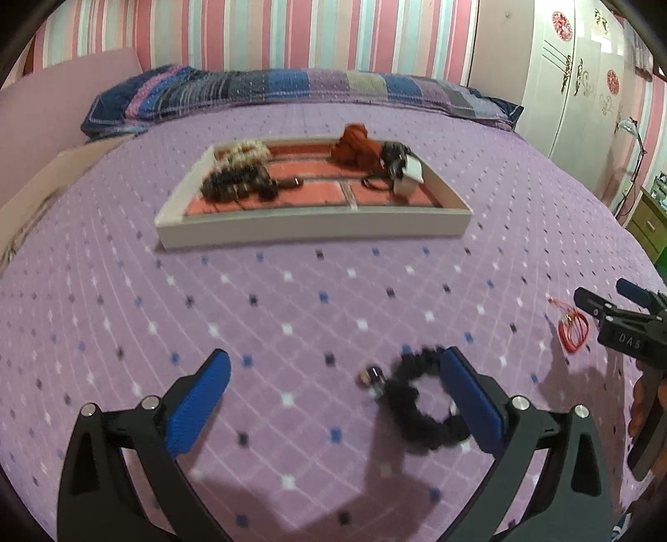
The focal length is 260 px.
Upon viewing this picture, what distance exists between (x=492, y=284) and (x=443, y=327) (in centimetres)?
8.4

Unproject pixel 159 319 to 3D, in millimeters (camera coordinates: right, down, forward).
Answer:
(-136, 36, 165)

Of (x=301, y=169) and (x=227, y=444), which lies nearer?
(x=227, y=444)

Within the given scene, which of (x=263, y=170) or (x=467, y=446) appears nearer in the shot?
(x=467, y=446)

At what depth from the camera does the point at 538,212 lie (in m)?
0.353

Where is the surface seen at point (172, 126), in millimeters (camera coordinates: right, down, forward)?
(-565, -517, 662)

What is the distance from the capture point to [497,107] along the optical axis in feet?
3.225

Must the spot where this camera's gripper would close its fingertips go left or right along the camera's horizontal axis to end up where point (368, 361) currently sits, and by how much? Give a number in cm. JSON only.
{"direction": "right", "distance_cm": 2.3}

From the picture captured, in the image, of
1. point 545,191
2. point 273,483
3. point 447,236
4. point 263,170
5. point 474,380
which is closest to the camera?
point 474,380

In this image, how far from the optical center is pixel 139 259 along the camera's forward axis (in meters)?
0.210

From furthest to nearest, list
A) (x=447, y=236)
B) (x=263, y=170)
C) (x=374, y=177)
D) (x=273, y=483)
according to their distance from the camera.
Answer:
(x=374, y=177) > (x=263, y=170) > (x=447, y=236) > (x=273, y=483)

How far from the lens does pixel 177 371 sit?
0.139m

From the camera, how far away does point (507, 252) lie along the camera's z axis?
25.6 cm

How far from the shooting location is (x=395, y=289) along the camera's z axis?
0.676 feet

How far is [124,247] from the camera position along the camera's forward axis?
0.727 ft

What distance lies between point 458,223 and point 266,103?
0.914 m

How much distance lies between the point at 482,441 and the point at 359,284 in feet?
0.511

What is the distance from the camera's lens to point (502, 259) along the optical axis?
24.5 centimetres

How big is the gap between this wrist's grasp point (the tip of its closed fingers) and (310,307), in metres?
0.061

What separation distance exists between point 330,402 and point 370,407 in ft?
0.080

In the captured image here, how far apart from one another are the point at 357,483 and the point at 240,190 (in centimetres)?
30.5

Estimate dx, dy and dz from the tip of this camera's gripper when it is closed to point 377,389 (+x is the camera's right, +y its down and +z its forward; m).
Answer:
(0.027, 0.036, 0.013)

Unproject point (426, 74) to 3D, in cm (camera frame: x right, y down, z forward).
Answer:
(62.4, -134.0, 126.3)

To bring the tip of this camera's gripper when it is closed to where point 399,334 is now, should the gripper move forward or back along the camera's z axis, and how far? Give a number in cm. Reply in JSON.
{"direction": "forward", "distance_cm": 4.5}

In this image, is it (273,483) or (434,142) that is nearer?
(273,483)

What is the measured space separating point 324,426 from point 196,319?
0.386 feet

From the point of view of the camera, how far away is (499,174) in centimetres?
45.8
